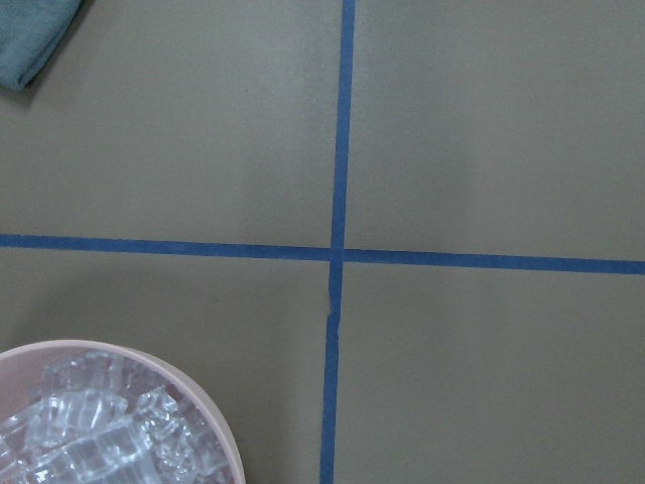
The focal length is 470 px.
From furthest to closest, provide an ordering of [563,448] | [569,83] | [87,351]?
[569,83], [563,448], [87,351]

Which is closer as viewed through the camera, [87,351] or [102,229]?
[87,351]

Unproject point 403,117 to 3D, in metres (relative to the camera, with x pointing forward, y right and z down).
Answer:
(0.364, 0.062, -0.096)

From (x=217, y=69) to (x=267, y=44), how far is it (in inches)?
1.75

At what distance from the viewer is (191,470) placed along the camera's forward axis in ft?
0.95

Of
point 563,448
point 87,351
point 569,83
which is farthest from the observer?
point 569,83

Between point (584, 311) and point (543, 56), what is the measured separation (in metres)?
0.20

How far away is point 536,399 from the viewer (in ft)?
1.12

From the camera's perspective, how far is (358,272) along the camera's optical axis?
0.35 m

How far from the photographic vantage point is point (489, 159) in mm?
360

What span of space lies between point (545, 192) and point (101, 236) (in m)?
0.34

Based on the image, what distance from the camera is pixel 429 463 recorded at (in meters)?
0.34

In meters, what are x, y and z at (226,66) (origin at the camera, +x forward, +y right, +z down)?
(0.370, -0.077, -0.138)

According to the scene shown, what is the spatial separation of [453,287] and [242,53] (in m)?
0.25

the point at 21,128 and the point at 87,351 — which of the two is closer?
the point at 87,351

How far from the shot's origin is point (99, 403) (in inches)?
11.26

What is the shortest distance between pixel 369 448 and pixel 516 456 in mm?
107

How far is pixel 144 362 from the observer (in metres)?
0.25

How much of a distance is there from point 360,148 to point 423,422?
8.32 inches

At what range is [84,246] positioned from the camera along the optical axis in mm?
358

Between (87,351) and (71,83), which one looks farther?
(71,83)

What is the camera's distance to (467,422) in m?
0.34

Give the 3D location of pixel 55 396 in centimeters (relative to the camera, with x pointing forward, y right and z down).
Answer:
(28.6, -16.5, 9.6)
